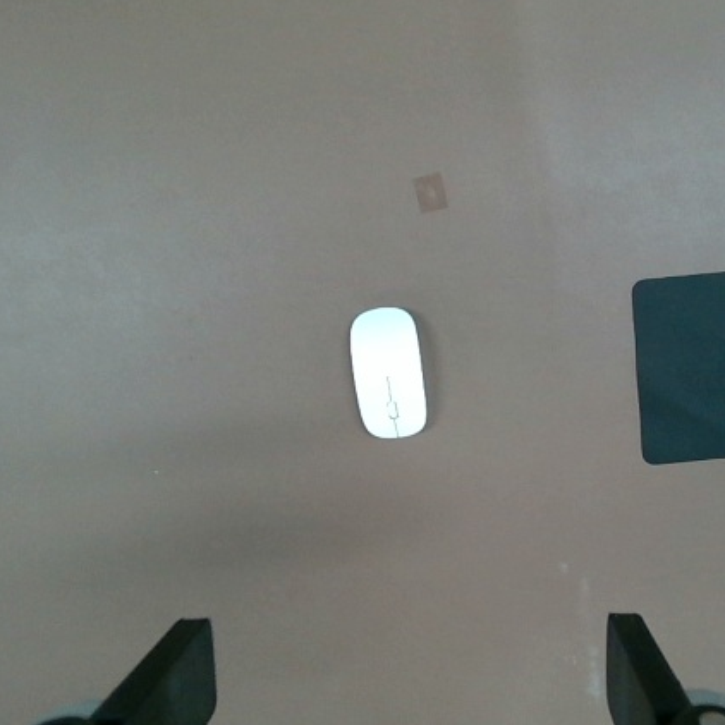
[request] For a two-finger grasp, how wide is the mouse?
[reply] Around 57 mm, I'd say.
[request] How long is the mouse, measured along its longest visible side?
[reply] It's 111 mm long.
[request] Estimate how far from the lens the mouse is.
[reply] I'd estimate 562 mm.
